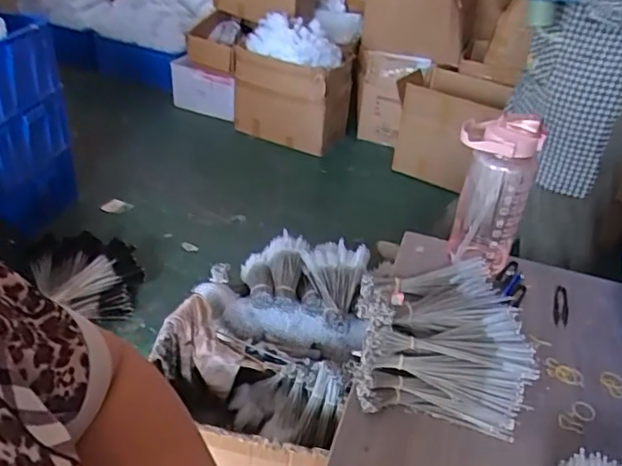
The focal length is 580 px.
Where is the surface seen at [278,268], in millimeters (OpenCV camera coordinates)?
(-81, 88, 1439)

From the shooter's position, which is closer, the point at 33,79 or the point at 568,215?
the point at 568,215

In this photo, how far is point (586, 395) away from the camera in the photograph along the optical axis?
33.59 inches

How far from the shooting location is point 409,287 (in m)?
1.00

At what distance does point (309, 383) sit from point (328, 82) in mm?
1894

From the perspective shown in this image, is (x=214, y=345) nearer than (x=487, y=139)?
No

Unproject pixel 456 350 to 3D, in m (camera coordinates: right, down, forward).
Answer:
(0.197, 0.159, 0.783)

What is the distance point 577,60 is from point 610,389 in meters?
0.99

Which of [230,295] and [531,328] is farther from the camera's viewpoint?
[230,295]

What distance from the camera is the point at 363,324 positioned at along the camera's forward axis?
4.208 ft

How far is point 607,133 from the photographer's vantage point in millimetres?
1618

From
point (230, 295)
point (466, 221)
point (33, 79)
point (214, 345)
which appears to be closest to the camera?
point (466, 221)

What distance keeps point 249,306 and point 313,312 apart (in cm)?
14.8

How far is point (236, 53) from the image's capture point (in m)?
2.74

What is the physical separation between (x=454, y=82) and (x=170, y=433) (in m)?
2.61

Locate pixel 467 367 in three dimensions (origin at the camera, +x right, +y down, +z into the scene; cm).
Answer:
(21.0, 18.0, 77.5)

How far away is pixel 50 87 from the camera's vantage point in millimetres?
2041

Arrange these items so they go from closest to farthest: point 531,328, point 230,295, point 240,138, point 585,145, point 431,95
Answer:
point 531,328
point 230,295
point 585,145
point 431,95
point 240,138

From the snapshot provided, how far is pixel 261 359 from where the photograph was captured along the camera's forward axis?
1214 mm

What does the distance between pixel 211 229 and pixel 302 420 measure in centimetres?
124.9

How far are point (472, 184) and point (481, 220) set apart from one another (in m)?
0.07

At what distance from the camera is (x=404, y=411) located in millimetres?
787

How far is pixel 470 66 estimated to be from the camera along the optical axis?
2.77 meters
